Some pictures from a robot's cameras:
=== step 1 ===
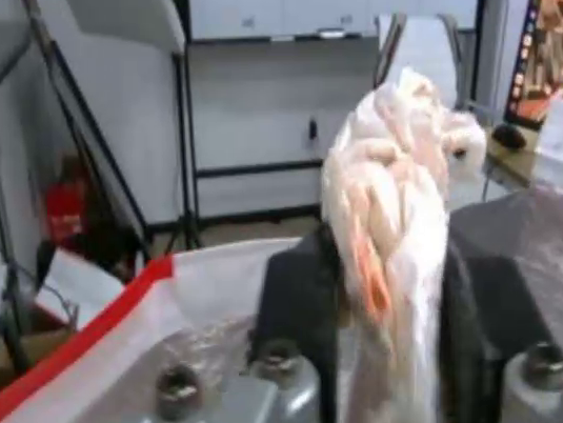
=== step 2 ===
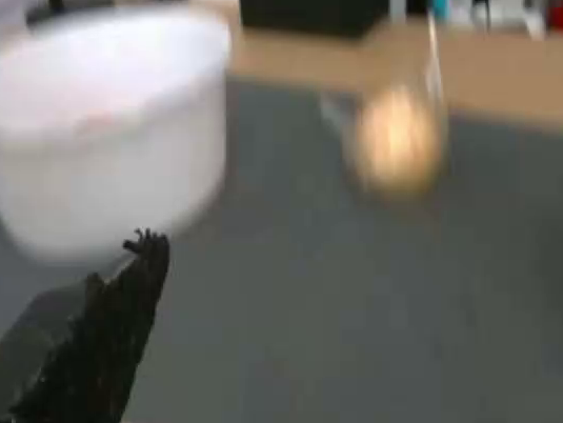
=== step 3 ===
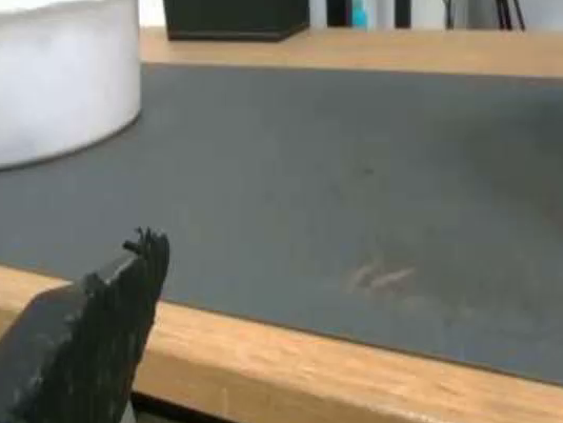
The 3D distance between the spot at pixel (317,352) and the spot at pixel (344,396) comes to two centimetres.
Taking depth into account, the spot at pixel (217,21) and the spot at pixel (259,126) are thirty-nine centimetres apart.
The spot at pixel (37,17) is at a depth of thirty-nine centimetres.
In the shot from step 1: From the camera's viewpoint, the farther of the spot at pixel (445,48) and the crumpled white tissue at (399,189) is the spot at pixel (445,48).
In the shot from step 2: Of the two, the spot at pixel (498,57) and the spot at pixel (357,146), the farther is the spot at pixel (498,57).
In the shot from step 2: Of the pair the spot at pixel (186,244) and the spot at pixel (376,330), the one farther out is the spot at pixel (186,244).
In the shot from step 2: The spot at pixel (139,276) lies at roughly eleven centimetres from the camera.
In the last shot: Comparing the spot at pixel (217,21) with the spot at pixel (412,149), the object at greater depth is the spot at pixel (217,21).
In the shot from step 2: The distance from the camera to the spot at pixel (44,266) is forty-two centimetres.
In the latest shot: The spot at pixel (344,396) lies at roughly twenty-one centimetres from the camera.
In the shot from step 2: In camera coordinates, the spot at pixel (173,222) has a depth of forty-two centimetres.
